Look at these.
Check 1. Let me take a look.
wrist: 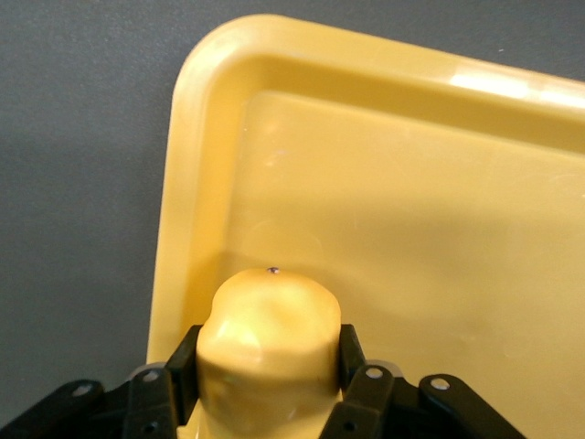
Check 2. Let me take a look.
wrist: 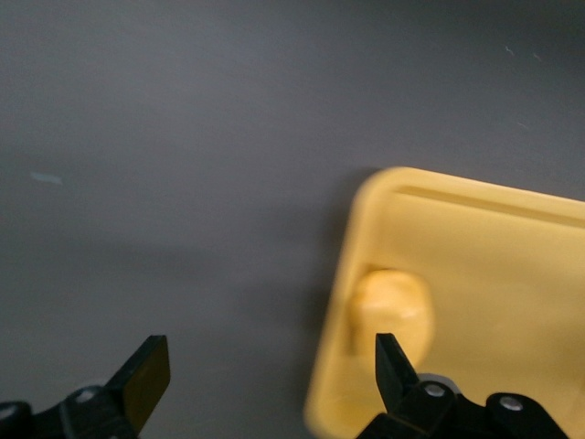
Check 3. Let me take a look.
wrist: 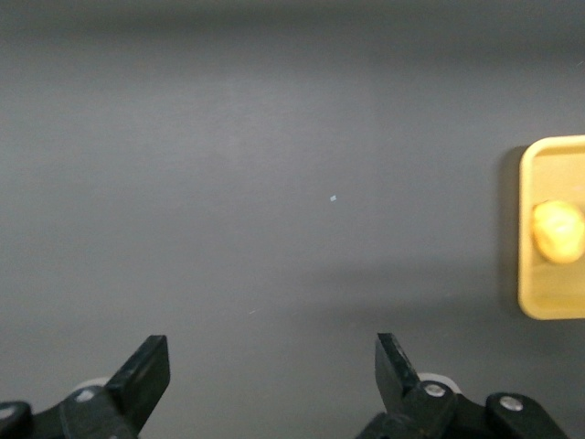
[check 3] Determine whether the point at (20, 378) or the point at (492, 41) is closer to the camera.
the point at (492, 41)
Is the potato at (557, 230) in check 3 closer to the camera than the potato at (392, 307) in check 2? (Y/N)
N
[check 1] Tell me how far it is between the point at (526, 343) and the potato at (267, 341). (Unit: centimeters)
15.9 centimeters
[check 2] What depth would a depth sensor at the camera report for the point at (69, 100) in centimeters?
29.0 centimeters
